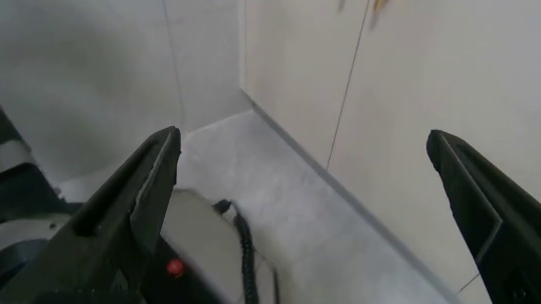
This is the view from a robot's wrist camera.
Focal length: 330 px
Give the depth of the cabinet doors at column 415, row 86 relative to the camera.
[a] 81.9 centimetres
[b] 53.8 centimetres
b
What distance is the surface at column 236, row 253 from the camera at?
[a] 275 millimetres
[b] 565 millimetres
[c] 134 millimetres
b
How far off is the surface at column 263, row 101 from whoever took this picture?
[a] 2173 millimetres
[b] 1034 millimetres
b
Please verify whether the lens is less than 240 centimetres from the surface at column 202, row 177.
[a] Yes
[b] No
a
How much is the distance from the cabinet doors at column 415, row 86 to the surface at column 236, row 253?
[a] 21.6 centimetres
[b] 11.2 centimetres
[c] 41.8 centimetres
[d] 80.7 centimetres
c
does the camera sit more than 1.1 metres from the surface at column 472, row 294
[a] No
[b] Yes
a
